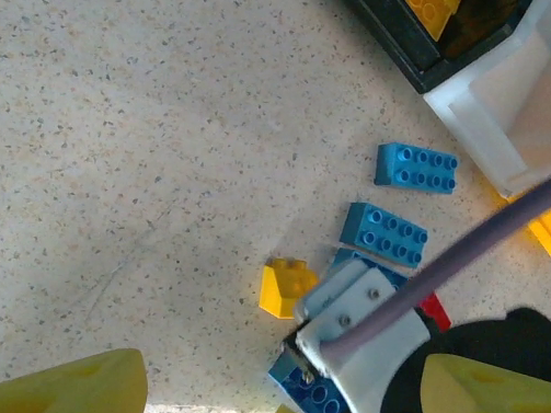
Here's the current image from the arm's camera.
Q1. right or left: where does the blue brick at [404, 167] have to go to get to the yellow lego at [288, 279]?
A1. left

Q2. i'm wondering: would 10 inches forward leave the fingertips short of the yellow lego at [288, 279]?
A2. nope

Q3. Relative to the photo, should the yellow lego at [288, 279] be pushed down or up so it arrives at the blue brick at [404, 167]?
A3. up

